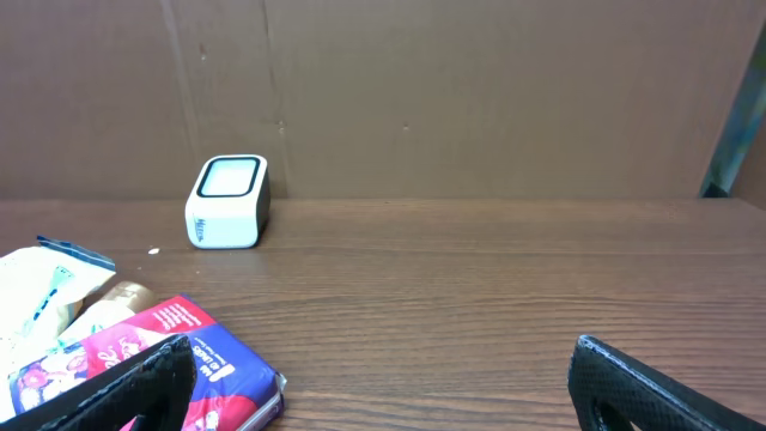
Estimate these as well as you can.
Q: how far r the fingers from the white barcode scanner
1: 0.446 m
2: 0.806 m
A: 1
